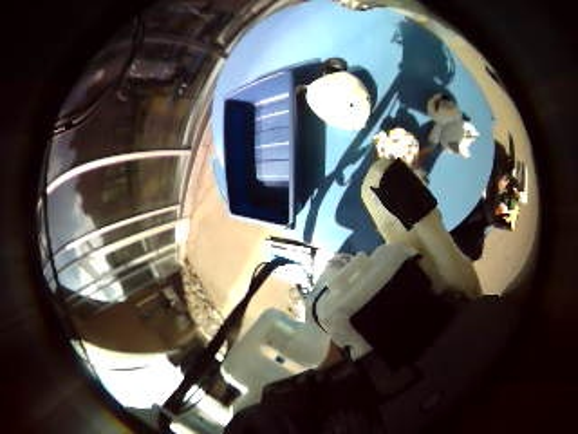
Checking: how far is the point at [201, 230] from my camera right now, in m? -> 2.25 m.
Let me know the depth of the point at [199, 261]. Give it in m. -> 2.70 m.
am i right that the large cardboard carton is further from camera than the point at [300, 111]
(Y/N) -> Not in the image.
